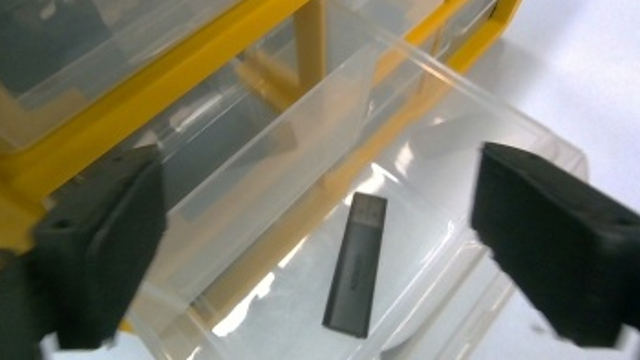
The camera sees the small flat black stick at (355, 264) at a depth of 16 centimeters.
